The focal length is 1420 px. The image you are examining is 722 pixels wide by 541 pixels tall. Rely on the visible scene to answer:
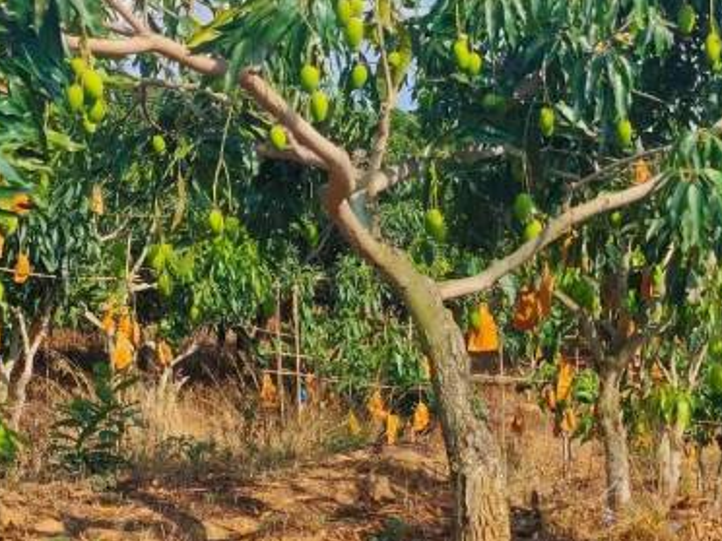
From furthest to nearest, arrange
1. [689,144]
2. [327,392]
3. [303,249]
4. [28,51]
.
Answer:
[327,392] → [303,249] → [689,144] → [28,51]

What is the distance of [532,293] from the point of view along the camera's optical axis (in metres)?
5.83

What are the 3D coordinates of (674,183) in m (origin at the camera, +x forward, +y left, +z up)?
(4.97, -1.09, 0.30)

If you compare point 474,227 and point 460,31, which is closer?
point 460,31

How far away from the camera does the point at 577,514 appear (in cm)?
722

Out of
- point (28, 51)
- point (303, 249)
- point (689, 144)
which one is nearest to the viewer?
point (28, 51)

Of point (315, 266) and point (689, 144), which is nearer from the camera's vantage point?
point (689, 144)

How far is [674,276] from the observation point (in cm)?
670

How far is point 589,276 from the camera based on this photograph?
646 cm

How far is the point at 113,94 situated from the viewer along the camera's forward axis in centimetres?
592

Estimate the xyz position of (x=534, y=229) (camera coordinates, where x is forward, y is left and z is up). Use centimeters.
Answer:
(524, -64, 15)

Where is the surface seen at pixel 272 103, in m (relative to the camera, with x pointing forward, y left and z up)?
(4.50, 0.28, 0.53)

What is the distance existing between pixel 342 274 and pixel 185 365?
293 centimetres

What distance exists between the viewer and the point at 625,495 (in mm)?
7135

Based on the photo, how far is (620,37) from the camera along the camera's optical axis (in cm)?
493

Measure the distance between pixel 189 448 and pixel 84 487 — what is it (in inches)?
42.0

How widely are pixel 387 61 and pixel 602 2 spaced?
793mm

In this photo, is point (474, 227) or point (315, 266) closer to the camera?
point (474, 227)

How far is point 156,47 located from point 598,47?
155cm

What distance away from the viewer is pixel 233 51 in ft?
13.4

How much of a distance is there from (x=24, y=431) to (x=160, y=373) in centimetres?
268

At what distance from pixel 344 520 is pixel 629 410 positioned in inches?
78.4

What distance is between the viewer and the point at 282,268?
10730mm
